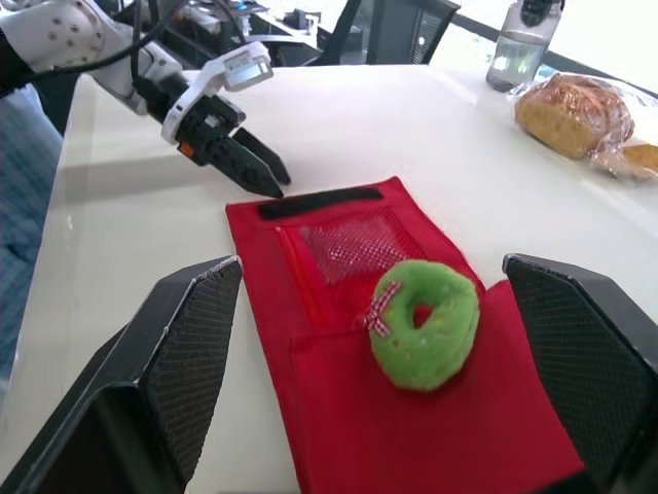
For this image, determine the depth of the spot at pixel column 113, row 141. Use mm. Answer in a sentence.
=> I'd estimate 434 mm.
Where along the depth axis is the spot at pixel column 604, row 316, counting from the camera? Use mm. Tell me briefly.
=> 66 mm from the camera.
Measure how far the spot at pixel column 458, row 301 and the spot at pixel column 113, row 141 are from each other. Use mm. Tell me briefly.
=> approx 402 mm
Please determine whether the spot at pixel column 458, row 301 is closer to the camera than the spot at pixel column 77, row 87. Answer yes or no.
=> yes
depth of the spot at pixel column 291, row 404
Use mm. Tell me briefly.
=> Roughly 229 mm from the viewpoint.
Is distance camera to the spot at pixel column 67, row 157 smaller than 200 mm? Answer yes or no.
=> no
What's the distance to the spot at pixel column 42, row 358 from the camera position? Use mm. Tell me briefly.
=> 249 mm or so.
